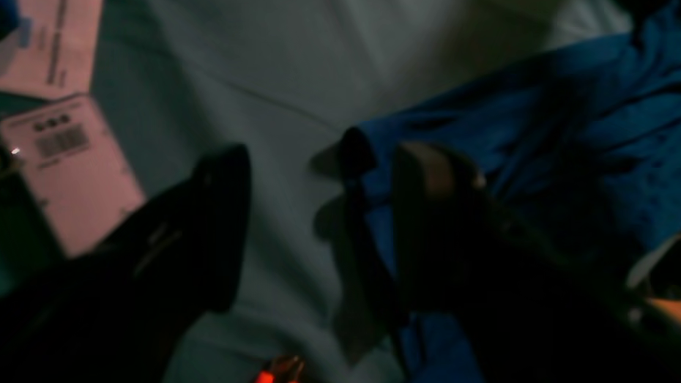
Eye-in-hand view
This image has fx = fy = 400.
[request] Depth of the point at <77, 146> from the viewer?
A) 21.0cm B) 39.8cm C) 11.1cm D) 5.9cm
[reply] A)
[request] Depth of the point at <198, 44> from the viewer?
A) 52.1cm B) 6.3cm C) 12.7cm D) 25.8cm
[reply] D)
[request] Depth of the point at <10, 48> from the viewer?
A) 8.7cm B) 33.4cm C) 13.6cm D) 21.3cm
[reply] D)
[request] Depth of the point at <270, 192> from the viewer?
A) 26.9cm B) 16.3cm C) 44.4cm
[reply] A)
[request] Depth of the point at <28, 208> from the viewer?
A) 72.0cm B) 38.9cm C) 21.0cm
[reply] C)
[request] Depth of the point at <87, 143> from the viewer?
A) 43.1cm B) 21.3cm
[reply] B)
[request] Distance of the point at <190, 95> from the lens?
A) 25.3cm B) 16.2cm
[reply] A)
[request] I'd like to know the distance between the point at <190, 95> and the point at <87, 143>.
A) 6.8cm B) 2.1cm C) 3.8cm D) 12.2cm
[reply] A)
